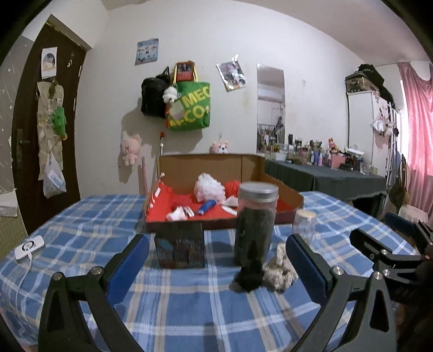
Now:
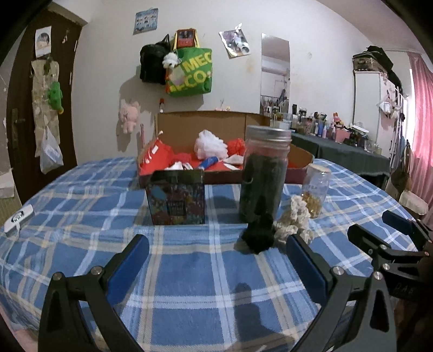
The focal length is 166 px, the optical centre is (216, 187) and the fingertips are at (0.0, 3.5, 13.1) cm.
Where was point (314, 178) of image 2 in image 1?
[302, 223]
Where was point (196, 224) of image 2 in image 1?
[197, 268]
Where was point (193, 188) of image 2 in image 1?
[194, 241]
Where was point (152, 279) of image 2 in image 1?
[163, 312]
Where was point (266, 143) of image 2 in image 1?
[256, 203]
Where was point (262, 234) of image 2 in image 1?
[252, 278]
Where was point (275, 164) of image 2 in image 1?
[263, 219]
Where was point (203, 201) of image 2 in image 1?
[203, 249]
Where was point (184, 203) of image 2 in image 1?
[187, 252]
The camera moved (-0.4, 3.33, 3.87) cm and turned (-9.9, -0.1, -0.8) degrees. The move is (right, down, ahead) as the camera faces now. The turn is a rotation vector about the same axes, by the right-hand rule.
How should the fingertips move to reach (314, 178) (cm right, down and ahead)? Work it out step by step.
In image 1: (302, 223)
Lens distortion: too large to triangulate
Depth by eye ≈ 21.3 cm
Right of the camera ≈ 14.4 cm
Down from the camera ≈ -1.4 cm
Offset = (right, down, depth) − fingertips = (14.4, -1.4, 21.3) − (0.0, 3.5, 13.1) = (14.4, -4.9, 8.2) cm
Between the fingers? no
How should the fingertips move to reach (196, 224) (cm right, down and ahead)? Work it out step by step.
In image 1: (197, 268)
Lens distortion: too large to triangulate
Depth by eye ≈ 20.1 cm
Right of the camera = (x − centre x) × depth ÷ focal length = (196 − 216) × 20.1 ÷ 166 = -2.4 cm
Down from the camera = (y − centre y) × depth ÷ focal length = (224 − 187) × 20.1 ÷ 166 = 4.5 cm
Offset = (right, down, depth) − fingertips = (-2.4, 4.5, 20.1) − (0.0, 3.5, 13.1) = (-2.4, 1.0, 7.0) cm
Between the fingers? no
